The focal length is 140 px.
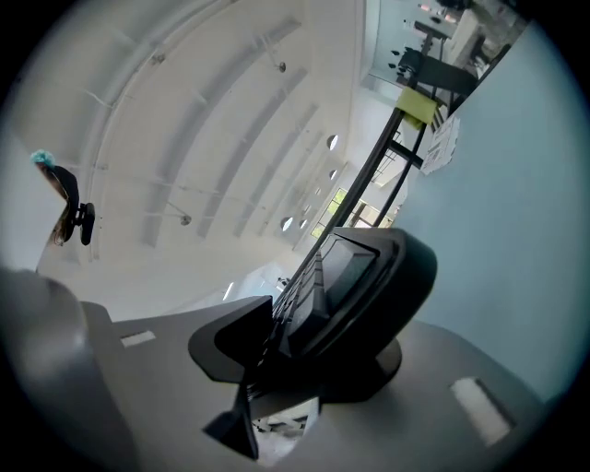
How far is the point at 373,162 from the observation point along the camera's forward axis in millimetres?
645

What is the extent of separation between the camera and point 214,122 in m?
1.69

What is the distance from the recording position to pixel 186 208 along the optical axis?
6.779ft

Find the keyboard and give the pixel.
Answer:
(347,273)

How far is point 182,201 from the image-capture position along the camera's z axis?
1.92 m

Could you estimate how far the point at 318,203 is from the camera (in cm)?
582.4

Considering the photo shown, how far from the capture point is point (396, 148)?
2.054ft

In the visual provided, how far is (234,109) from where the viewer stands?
5.965ft

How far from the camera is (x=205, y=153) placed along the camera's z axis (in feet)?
6.19
